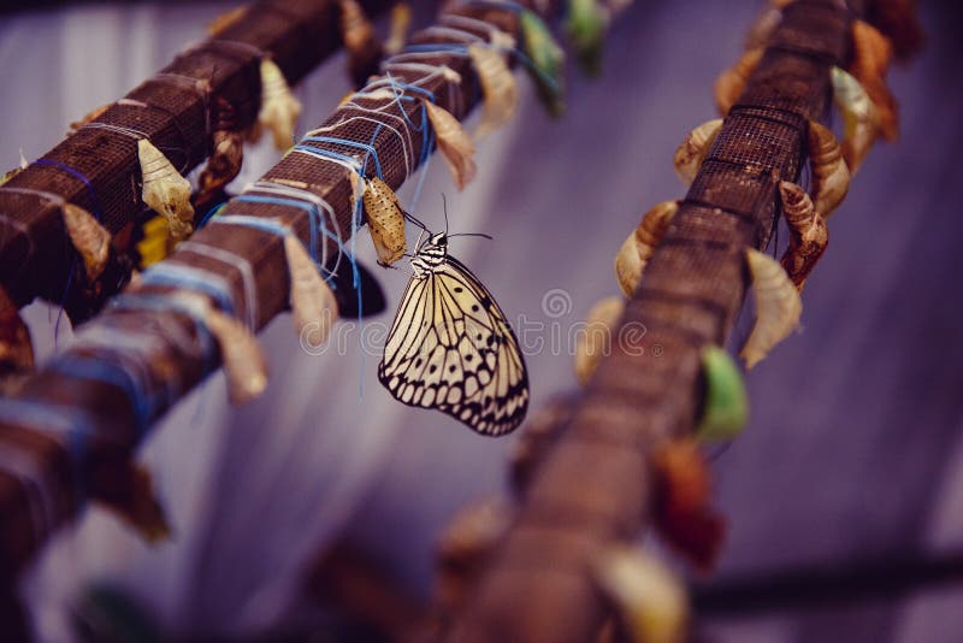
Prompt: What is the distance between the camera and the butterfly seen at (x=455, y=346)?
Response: The camera is 447 millimeters from the butterfly seen at (x=455, y=346).

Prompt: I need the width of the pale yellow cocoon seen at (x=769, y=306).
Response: About 13 millimeters, judging by the image.

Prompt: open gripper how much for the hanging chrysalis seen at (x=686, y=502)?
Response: That'd be about 14 millimeters.

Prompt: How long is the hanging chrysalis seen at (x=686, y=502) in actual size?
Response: It's 33 millimeters long.

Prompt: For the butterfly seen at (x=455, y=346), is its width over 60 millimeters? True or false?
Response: false

